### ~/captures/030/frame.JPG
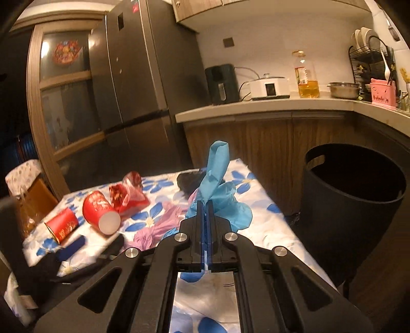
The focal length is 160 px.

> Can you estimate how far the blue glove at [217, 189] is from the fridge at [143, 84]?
85.8cm
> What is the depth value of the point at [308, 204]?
20.5cm
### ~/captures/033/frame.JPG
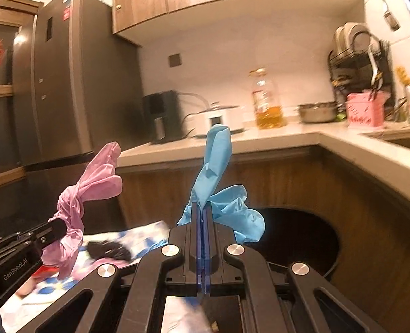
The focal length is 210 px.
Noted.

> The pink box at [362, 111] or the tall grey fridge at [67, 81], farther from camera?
the tall grey fridge
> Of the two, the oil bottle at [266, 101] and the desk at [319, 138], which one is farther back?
the oil bottle
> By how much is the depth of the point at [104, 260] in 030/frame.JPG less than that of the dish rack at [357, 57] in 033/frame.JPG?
63.7cm
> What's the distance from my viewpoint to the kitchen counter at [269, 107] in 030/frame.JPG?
66.3cm
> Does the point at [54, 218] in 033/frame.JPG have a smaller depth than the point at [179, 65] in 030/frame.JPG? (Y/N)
Y
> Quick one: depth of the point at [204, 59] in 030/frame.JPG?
116.3cm
